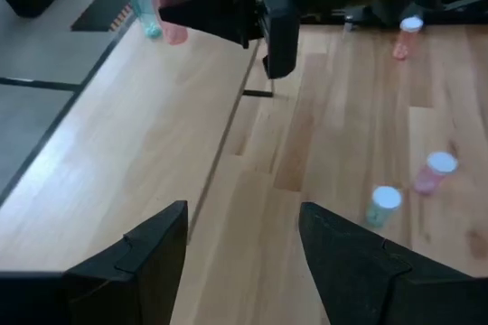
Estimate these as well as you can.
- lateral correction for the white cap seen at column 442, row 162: right
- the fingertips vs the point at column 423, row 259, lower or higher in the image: higher
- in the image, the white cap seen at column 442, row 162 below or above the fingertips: above
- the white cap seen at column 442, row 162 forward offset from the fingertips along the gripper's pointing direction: 196 millimetres
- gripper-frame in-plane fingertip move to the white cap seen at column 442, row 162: right: 223 millimetres / down: 48 millimetres
